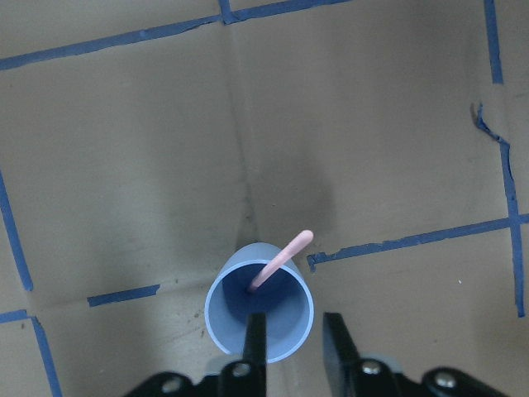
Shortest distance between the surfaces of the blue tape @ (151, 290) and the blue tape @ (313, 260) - 14.8 cm
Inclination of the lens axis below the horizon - 83°
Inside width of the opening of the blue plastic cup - 7.3 cm
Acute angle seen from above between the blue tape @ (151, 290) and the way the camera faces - 78°
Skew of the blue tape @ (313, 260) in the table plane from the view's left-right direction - 12°
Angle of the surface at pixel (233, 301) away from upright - 5°
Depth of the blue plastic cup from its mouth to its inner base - 10.0 cm
